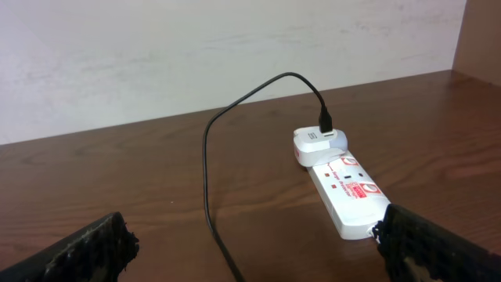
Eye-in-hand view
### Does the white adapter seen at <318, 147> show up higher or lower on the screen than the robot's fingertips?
Higher.

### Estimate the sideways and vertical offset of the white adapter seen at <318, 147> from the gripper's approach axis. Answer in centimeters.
Right: 9.1 centimeters and down: 7.5 centimeters.

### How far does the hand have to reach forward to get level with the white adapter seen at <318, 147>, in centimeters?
~22.5 centimeters.

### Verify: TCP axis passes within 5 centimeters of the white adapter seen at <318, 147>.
Nope.

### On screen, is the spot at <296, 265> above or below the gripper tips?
Below.

